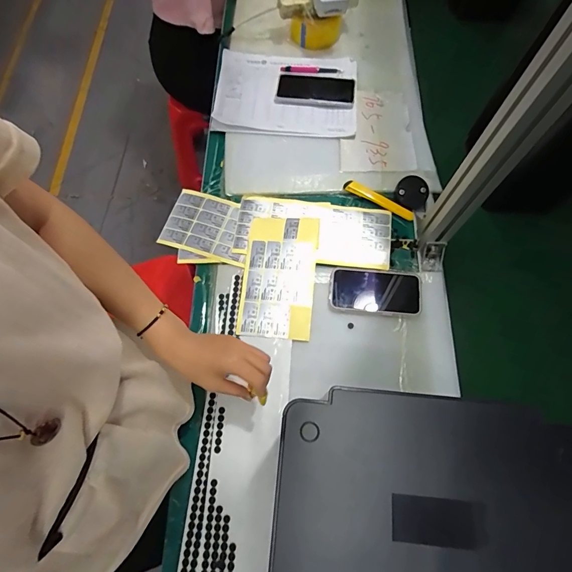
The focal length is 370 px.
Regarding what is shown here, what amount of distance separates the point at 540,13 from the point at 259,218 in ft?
2.626

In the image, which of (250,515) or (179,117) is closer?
(250,515)

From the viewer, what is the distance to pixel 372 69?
81.0cm

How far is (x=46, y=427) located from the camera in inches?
10.80

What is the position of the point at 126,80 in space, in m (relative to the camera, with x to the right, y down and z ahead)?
(-0.779, -1.005, 1.832)

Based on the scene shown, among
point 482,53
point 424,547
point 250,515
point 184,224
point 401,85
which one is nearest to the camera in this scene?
point 424,547

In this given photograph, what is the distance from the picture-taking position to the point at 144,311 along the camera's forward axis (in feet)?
1.452

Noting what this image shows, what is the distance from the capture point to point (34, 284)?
0.261m

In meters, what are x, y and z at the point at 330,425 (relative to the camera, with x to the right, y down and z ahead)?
(0.028, 0.088, 0.237)

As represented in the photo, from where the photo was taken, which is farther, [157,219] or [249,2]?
[157,219]

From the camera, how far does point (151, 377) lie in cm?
45.2

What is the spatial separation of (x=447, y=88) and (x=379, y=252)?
0.951 metres

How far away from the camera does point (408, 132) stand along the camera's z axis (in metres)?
0.750

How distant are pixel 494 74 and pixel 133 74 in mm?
1607

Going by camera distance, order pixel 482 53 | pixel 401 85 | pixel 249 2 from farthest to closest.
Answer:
pixel 482 53 > pixel 249 2 > pixel 401 85

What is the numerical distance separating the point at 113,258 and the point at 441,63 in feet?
4.144

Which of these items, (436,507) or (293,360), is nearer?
(436,507)

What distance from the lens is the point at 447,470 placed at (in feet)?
0.742

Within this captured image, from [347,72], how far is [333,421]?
79.0 centimetres

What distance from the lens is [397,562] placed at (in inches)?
8.36

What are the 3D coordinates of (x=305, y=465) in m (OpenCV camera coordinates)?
(0.012, 0.110, 0.230)

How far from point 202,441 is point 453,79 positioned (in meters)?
1.314

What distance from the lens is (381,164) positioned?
72.7 cm
